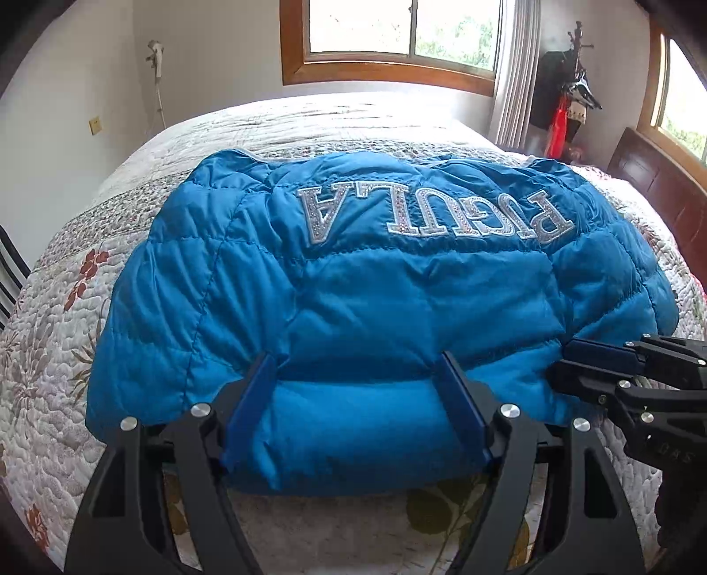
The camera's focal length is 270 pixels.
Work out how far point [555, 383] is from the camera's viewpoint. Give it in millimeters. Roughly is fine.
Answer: 102
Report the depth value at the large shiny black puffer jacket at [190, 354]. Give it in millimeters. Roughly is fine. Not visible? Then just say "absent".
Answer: absent
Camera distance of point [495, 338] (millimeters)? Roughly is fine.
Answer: 117
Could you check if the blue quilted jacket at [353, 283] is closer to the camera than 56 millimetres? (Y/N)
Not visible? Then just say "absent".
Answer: N
